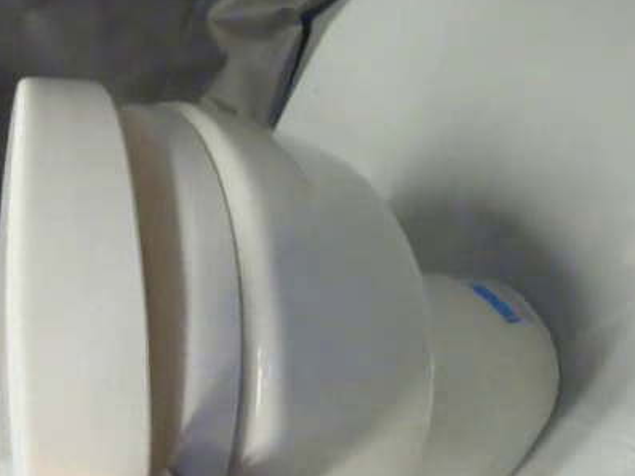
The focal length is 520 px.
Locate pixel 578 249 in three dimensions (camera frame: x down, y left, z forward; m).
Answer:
(0.005, -0.267, 0.470)

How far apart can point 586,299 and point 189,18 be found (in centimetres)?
85.1

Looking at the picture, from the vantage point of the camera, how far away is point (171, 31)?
2.886ft

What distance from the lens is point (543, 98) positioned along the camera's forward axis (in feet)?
1.737

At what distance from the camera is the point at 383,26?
2.647ft

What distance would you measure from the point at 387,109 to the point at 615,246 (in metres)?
0.439

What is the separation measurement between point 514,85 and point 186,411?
1.925ft

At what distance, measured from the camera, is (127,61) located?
85.7 cm

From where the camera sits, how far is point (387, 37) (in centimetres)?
79.0

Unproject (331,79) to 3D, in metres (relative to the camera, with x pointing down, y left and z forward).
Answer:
(-0.337, -0.041, 0.918)

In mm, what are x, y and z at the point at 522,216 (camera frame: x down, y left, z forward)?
(-32, -229, 537)

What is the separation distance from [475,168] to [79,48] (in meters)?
0.692

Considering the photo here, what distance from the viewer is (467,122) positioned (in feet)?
2.056

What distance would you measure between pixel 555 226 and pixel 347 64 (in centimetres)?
54.1

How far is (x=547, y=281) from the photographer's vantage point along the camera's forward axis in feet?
1.612

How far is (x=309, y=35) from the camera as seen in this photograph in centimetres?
101.2

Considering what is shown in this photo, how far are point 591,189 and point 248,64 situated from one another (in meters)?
0.729

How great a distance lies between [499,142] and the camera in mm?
579
